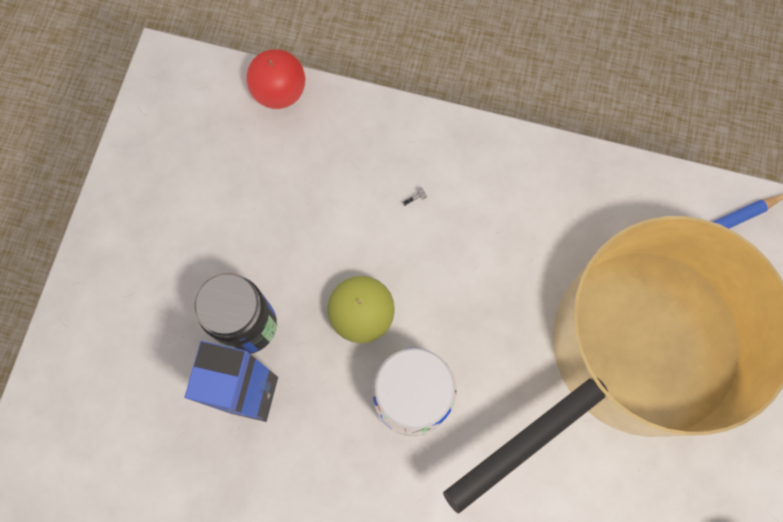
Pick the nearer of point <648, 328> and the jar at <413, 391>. The jar at <413, 391>
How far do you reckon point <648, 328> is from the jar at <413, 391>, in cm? Approx. 27.9 centimetres
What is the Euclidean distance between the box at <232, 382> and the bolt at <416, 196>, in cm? Approx. 32.0 centimetres
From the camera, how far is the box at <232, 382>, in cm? Approx. 63.7 centimetres
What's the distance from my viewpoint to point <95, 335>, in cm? Approx. 83.8 centimetres
